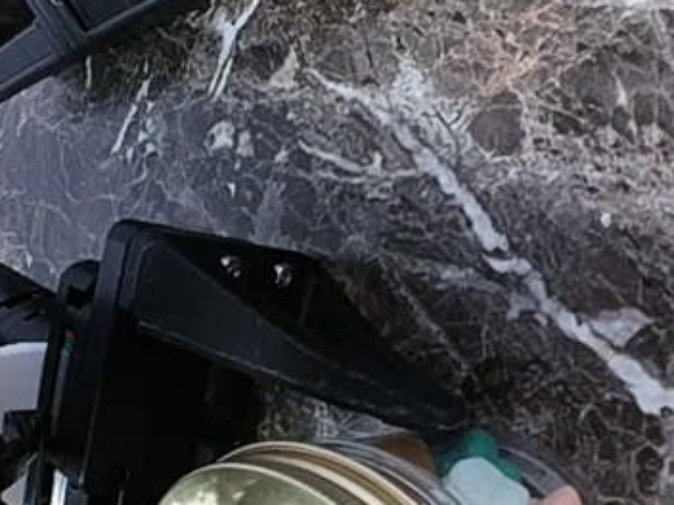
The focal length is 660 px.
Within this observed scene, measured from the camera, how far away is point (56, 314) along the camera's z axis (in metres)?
0.161

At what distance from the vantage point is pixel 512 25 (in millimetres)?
164

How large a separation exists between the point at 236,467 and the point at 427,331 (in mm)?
75

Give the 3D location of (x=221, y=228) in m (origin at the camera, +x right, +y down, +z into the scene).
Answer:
(-0.041, -0.008, 0.229)

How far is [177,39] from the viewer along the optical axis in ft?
0.872

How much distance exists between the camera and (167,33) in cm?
27.2

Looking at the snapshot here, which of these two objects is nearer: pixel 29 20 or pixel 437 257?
pixel 437 257

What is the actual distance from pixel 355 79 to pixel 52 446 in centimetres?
13.7

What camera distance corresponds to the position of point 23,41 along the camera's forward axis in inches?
11.20

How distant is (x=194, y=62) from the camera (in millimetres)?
255

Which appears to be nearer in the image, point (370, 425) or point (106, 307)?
point (106, 307)

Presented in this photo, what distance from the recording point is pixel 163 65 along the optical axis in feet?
0.886

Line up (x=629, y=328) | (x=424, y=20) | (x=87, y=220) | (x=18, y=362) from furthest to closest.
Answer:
1. (x=87, y=220)
2. (x=424, y=20)
3. (x=18, y=362)
4. (x=629, y=328)

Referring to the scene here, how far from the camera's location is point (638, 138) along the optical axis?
0.456 ft

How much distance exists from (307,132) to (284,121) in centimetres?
1.2

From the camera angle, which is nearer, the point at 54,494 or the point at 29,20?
the point at 54,494

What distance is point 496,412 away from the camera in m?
0.154

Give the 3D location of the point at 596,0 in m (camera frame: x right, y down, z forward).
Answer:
(0.066, -0.063, 0.148)

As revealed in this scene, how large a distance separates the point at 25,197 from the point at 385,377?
290 millimetres

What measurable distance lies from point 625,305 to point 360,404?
63 mm

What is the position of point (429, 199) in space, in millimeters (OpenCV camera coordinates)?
(25, -14, 174)

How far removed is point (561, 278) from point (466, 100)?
0.180ft

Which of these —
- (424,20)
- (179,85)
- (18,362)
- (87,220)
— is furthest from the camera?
(87,220)
